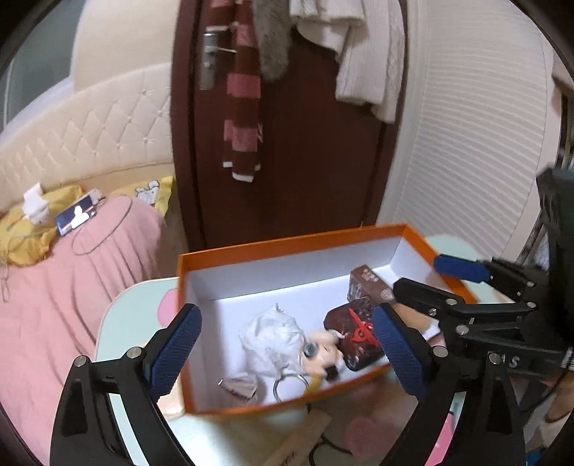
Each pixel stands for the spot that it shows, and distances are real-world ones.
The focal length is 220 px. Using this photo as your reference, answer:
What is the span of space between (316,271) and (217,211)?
62.8cm

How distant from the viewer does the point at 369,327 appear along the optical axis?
0.540ft

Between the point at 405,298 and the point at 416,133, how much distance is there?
787mm

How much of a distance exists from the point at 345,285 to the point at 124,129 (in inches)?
30.36

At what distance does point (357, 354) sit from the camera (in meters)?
0.147

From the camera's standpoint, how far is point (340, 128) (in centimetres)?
66.9

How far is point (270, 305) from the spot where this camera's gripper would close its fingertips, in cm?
8.6

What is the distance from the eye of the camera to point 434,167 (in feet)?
1.969

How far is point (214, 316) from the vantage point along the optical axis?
19.5 cm

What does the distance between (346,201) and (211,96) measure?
63.1 cm

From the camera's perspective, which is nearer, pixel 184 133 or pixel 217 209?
pixel 184 133

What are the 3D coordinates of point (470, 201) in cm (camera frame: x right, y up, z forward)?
(54.0, 12.5, 47.6)

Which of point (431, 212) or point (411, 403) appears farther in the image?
point (431, 212)

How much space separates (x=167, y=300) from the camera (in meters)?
0.205

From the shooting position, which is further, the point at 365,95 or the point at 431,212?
the point at 431,212

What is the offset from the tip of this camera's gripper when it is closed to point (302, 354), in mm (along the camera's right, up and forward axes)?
(12, -46, 16)

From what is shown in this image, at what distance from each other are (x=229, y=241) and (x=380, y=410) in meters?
0.800

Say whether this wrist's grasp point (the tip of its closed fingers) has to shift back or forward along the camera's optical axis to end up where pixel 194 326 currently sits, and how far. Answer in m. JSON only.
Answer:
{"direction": "back", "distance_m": 0.030}

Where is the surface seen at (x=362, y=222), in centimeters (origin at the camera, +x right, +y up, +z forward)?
(33.0, 9.4, 92.9)

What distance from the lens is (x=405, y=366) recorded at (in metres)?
0.068

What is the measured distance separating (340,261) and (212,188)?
0.610 metres

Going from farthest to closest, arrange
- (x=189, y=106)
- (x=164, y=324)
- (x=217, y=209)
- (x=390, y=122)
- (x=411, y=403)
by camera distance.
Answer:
(x=217, y=209) → (x=390, y=122) → (x=189, y=106) → (x=164, y=324) → (x=411, y=403)

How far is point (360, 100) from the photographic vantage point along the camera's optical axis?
1.900 feet

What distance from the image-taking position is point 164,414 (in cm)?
11.6

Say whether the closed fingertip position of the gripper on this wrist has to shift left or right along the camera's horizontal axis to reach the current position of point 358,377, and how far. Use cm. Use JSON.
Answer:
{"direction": "right", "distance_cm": 3.9}

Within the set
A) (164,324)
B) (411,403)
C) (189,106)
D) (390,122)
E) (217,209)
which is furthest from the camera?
(217,209)

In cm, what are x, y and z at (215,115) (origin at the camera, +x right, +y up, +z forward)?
(-22.1, 39.2, 57.1)
